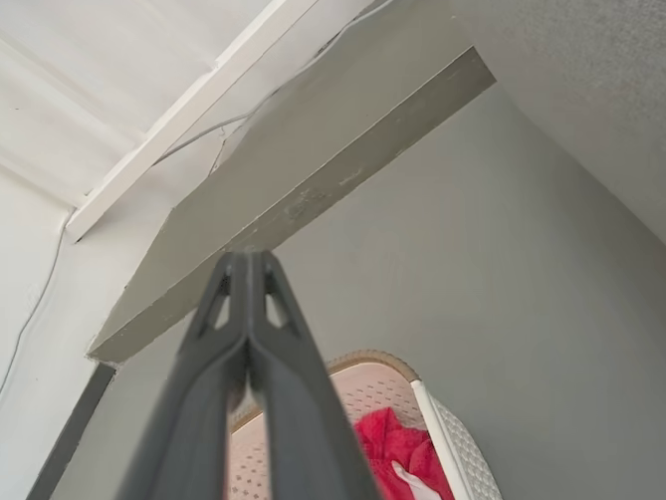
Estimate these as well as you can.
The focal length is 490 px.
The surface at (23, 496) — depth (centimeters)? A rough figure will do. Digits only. 91
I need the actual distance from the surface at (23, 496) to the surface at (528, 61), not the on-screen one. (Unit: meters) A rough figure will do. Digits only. 1.13
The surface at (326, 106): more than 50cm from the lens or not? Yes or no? Yes
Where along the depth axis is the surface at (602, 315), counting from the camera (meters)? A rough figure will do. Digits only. 0.49
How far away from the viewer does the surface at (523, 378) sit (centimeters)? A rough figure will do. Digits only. 51
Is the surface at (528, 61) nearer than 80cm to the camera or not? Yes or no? Yes
